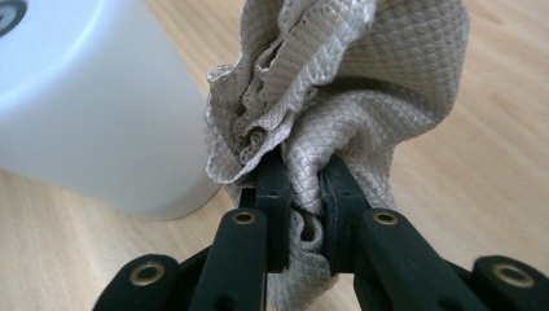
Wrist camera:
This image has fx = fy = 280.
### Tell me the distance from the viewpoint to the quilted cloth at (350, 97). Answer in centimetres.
8.5 cm or so.

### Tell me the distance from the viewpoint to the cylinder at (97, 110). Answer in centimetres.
9.3 cm or so.

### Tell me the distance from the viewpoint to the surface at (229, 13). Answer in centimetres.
24.7 cm or so.

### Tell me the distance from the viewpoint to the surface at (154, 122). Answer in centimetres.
11.5 cm or so.

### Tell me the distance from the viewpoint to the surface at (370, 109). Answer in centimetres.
8.6 cm or so.

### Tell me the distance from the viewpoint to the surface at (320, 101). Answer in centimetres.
8.9 cm or so.

